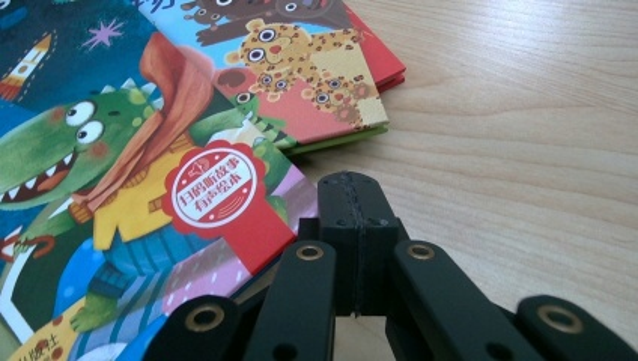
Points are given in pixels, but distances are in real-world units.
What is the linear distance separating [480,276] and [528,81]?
0.096 meters

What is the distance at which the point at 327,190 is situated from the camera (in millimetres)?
89

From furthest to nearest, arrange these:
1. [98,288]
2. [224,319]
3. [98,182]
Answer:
[98,182], [98,288], [224,319]

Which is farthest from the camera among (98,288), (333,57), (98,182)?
(333,57)

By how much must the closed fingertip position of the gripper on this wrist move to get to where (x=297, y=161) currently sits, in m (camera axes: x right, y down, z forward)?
(-0.018, -0.015, 0.035)

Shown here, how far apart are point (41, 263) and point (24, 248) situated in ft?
0.043

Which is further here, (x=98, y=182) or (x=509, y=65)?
(x=509, y=65)

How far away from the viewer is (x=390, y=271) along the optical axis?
0.071 m

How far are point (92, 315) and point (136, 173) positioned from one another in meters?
0.041

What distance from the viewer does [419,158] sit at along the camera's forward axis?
0.141m

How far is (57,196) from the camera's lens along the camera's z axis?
12.1 centimetres

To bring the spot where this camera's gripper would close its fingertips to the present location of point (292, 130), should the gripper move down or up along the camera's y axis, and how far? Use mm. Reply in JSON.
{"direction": "up", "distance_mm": 27}

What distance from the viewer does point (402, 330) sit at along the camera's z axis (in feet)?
0.217

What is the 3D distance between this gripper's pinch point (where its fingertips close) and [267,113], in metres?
0.052

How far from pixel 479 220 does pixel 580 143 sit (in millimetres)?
56

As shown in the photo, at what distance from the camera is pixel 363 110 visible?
0.131 meters

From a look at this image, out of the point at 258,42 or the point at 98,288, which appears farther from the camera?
the point at 258,42

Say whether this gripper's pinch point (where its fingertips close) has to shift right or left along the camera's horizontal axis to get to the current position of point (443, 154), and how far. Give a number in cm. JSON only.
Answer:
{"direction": "right", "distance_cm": 4.5}

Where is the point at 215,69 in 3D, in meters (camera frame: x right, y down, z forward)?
(-0.048, -0.051, 0.152)

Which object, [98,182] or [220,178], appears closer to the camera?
[220,178]

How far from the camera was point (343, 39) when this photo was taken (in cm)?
15.0

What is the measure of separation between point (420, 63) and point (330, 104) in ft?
0.204

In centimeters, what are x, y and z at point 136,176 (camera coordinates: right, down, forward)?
(-5.6, -0.1, 10.0)

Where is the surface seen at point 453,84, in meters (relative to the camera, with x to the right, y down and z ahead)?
(0.065, -0.046, 0.156)

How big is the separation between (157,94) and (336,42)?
8.1 cm

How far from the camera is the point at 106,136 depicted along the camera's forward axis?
0.131 metres

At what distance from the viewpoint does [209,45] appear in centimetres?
16.0
